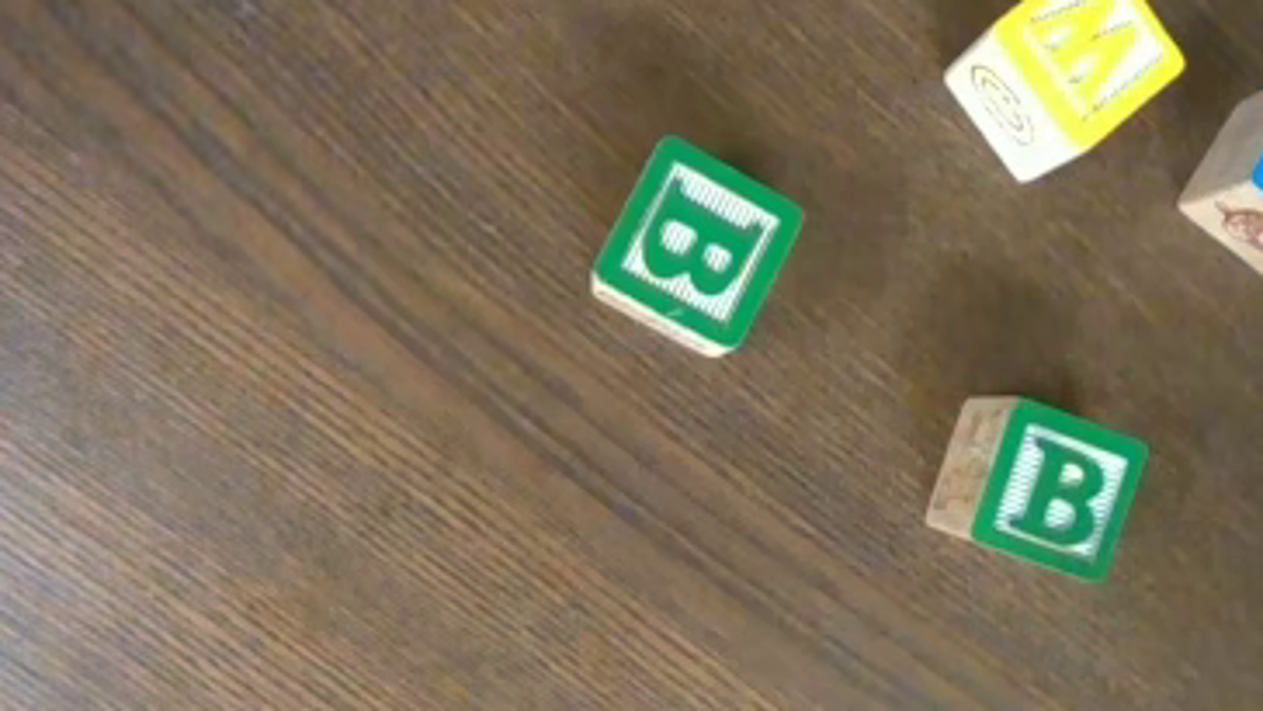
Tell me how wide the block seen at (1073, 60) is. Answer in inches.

A grasp on the block seen at (1073, 60) requires a jaw opening of about 1.5in.

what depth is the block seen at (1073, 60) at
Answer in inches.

The distance from the camera to the block seen at (1073, 60) is 8.5in.

